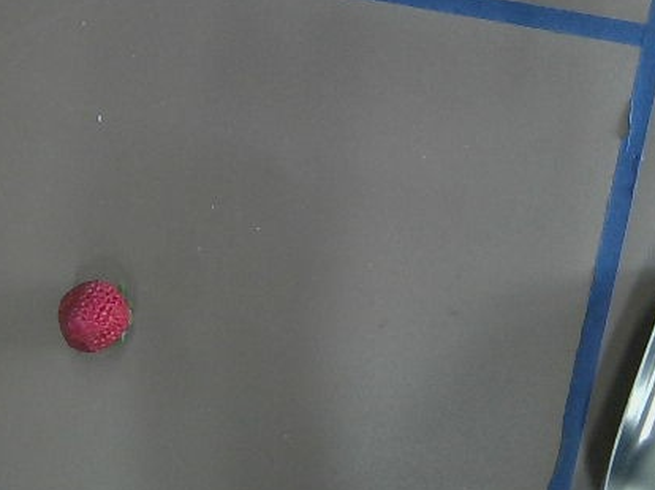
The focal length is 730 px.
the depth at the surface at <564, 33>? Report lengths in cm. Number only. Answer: 32.0
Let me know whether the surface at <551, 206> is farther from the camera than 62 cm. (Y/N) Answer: N.
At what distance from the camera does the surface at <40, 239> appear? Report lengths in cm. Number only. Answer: 34.0
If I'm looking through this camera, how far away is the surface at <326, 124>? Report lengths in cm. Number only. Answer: 32.9
